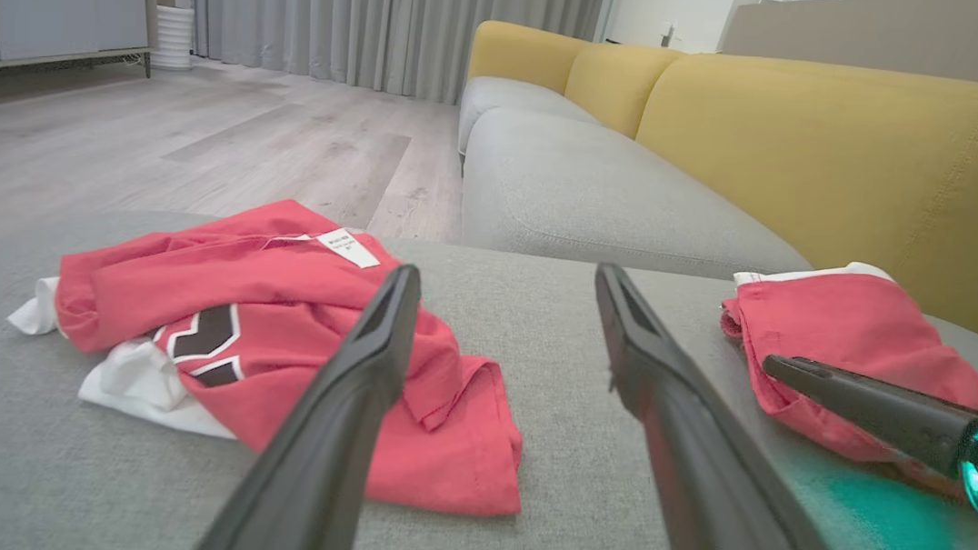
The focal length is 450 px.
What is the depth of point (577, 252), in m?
0.644
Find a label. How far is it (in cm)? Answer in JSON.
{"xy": [336, 239], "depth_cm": 27.2}
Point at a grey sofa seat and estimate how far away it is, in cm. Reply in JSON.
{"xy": [574, 196], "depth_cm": 72.8}
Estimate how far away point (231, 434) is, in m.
0.197
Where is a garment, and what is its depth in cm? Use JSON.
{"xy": [244, 296], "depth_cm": 20.7}
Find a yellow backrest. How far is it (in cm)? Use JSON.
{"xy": [910, 174], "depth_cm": 66.3}
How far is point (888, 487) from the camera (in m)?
0.242
